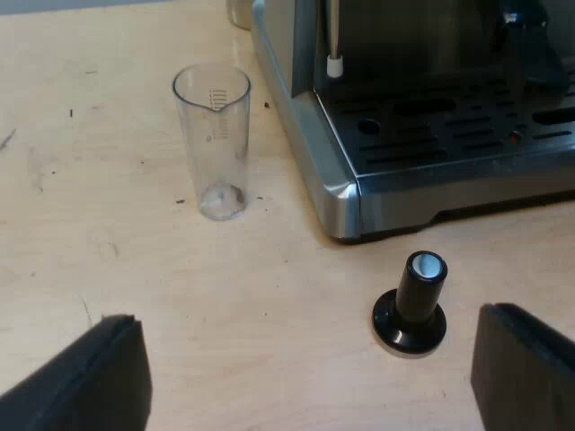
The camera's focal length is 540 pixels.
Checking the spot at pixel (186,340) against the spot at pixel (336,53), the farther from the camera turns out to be the spot at pixel (336,53).
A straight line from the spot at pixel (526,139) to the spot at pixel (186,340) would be 299 mm long.
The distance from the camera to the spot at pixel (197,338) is 363 mm.
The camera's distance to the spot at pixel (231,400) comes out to 335 mm.
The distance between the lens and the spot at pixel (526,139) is 430 mm.
